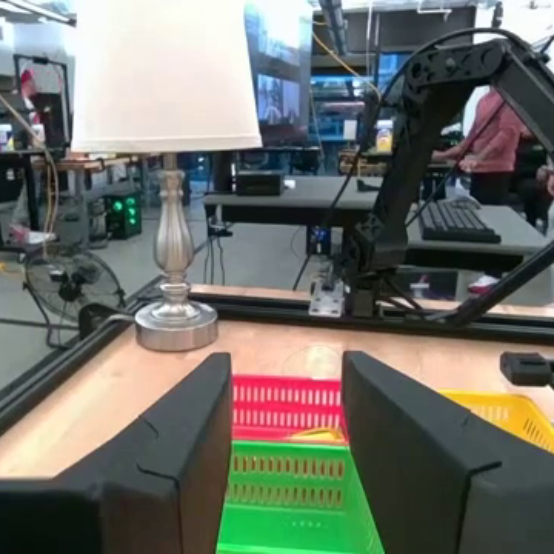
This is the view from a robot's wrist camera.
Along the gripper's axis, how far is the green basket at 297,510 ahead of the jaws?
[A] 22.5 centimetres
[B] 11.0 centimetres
A
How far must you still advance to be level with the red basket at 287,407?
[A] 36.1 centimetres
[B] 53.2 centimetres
A
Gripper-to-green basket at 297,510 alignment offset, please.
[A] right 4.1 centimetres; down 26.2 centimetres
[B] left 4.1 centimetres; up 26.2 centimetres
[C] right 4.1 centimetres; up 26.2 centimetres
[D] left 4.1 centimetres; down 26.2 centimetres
A
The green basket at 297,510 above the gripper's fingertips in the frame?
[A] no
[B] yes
A
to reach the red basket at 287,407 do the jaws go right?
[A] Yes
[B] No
A
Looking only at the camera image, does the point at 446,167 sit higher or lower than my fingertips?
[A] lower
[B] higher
B
